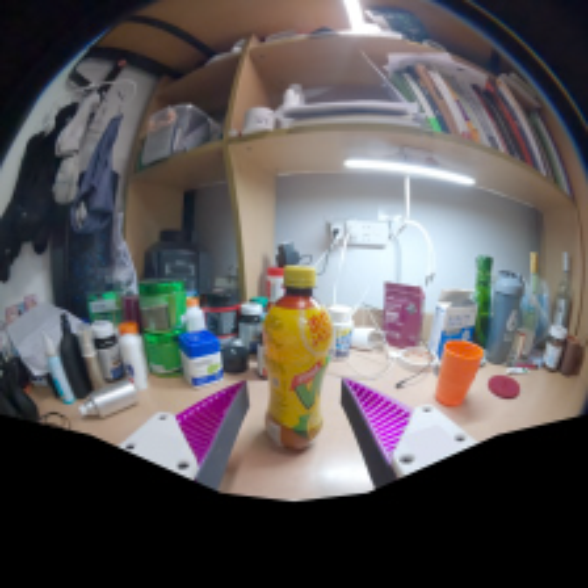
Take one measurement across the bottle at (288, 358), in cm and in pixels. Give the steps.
Actual span ≈ 5.7 cm
Edges: (266, 358), (329, 358)
Span in the image = 329 − 266 = 63 px
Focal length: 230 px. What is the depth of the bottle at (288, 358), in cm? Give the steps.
Depth = focal length × actual span ÷ span in the image = 230 × 5.7 ÷ 63 = 20.8 cm
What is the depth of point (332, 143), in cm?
38.8
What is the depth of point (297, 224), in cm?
74.5
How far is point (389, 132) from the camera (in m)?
0.307
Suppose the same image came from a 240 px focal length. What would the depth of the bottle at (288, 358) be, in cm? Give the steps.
Depth = focal length × actual span ÷ span in the image = 240 × 5.7 ÷ 63 = 21.7 cm
